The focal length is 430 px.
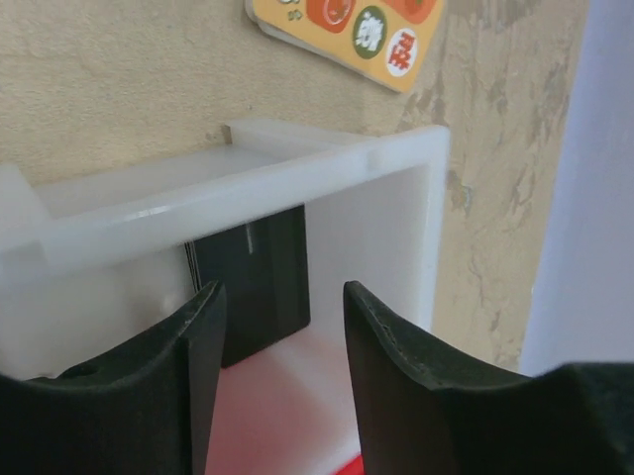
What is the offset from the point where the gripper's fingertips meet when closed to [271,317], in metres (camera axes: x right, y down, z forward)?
(-0.010, 0.021, 0.058)

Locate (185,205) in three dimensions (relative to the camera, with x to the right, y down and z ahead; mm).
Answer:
(-28, -7, 89)

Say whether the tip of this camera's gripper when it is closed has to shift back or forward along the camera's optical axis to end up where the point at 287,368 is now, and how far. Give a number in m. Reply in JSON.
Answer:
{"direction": "forward", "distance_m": 0.048}

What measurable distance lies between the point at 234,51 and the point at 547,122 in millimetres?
291

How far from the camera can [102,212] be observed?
0.265 feet

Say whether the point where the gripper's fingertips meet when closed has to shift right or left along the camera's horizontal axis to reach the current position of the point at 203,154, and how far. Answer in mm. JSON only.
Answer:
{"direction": "left", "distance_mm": 32}

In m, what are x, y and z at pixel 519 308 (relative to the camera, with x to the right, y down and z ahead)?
(0.203, 0.072, 0.445)

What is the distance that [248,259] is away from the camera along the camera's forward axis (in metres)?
0.188

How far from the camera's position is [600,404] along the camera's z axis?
0.115 ft

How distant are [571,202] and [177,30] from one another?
1.326 feet

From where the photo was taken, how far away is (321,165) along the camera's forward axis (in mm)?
110

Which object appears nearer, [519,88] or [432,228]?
[432,228]

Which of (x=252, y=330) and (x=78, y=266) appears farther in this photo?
(x=252, y=330)

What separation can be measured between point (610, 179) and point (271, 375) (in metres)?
0.366

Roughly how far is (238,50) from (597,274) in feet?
1.363

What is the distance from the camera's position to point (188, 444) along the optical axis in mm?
97

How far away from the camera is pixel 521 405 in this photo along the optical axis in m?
0.045

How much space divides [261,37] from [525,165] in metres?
0.266

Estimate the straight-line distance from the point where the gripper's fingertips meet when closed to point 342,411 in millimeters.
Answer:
61

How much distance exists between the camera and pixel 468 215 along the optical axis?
322mm

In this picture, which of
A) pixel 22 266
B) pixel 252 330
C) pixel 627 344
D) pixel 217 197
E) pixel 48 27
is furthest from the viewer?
pixel 627 344

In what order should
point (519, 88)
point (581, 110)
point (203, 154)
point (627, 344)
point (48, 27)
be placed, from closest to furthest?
1. point (48, 27)
2. point (203, 154)
3. point (519, 88)
4. point (581, 110)
5. point (627, 344)

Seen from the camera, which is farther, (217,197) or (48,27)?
(48,27)

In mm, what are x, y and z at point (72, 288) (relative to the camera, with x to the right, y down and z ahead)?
(-90, 19, 151)

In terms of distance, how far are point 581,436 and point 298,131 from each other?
0.130 meters

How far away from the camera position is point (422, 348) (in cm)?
8.8

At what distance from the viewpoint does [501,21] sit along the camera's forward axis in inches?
10.89
